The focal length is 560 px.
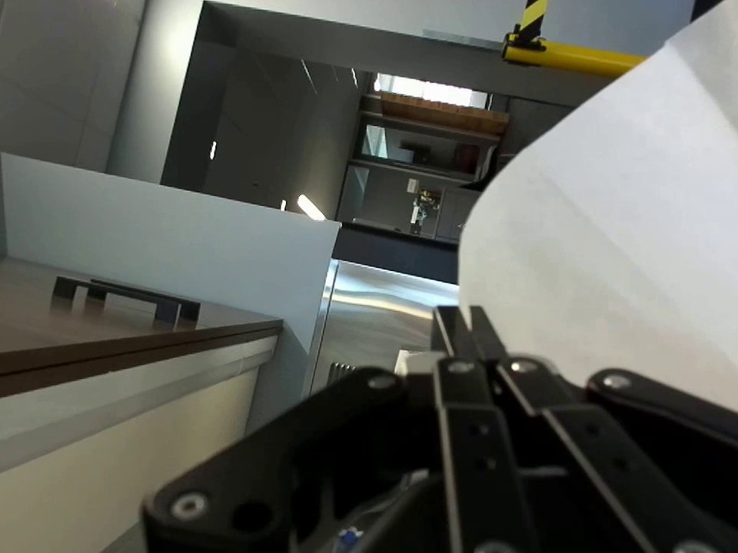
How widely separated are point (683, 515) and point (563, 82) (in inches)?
130.08

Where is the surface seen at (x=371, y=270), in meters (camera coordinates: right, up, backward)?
(0.005, 0.012, -1.155)

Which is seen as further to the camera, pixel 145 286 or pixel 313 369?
pixel 145 286

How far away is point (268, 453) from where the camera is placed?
96 mm

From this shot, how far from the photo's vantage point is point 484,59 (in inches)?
114.31

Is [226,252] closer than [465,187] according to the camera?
Yes

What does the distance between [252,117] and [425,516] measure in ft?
16.846

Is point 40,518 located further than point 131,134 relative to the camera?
No

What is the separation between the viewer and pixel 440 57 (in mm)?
2976

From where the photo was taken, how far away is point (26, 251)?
5.980 feet

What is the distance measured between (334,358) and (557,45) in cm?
100.9

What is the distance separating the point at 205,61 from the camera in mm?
3314

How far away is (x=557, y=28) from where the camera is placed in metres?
2.909

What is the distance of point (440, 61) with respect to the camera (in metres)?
3.040

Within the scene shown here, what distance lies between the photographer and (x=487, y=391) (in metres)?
0.117

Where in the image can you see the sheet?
(643, 253)

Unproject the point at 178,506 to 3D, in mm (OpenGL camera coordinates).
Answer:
(-29, -35, -84)

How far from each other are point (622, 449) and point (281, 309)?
5.231 ft
